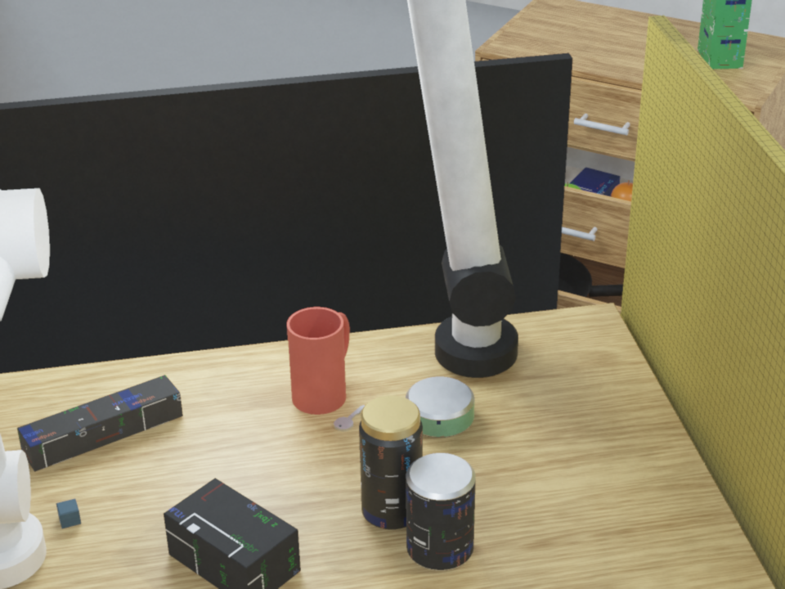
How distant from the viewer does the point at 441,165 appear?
1.680 metres

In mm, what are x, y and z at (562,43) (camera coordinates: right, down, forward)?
(322, -474, 2675)

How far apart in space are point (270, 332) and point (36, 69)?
96.73 inches

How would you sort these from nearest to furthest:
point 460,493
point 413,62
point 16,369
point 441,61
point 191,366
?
point 460,493 < point 441,61 < point 191,366 < point 16,369 < point 413,62

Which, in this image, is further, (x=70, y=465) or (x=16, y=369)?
(x=16, y=369)

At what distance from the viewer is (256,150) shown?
80.67 inches

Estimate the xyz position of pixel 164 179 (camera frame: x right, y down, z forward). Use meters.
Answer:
(-0.330, -0.166, 2.048)

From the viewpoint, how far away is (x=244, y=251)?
2.139 metres

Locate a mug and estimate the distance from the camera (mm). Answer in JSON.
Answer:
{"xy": [318, 359], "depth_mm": 1715}

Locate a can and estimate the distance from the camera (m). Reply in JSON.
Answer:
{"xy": [440, 511], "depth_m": 1.480}

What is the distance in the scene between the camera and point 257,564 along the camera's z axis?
4.810 feet

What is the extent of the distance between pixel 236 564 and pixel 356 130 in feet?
2.621

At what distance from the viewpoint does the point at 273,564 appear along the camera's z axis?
58.62 inches

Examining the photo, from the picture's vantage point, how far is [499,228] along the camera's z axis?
2.200 metres

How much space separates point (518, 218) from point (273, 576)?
0.876 m

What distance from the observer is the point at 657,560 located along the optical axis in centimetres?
154.2

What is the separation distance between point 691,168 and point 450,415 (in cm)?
40.9

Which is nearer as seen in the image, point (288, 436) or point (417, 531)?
point (417, 531)

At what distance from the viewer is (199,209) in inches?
82.10
